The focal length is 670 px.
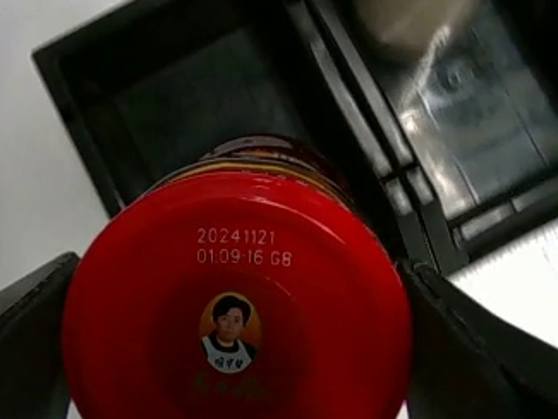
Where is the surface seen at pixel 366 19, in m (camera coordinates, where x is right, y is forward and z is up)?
(0.042, 0.322, 0.091)

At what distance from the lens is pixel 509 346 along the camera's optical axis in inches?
3.72

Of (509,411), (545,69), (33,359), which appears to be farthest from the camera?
(545,69)

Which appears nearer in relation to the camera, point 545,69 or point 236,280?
point 236,280

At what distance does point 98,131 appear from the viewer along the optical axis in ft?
1.01

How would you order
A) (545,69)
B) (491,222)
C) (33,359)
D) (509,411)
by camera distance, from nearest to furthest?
(509,411) < (33,359) < (491,222) < (545,69)

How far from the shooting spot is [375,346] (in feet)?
0.39

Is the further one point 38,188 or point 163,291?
point 38,188

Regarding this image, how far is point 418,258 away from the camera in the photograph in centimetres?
30.4

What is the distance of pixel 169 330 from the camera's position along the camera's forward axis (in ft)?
0.40

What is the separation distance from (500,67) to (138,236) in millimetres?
289

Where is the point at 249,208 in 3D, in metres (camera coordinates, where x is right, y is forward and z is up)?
(-0.005, 0.117, 0.000)

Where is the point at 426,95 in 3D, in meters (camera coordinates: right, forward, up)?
(0.079, 0.360, 0.061)

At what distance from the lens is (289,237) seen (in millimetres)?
117

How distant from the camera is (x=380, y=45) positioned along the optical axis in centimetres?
34.0

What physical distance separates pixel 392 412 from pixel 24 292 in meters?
0.07

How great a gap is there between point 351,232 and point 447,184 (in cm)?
25.1

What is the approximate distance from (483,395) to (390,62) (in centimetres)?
29.3

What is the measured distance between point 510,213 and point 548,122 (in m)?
0.07

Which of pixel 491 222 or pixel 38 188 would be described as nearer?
pixel 491 222

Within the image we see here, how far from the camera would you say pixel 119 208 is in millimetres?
290

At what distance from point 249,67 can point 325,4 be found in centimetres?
8.7

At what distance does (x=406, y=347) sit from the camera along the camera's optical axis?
119mm
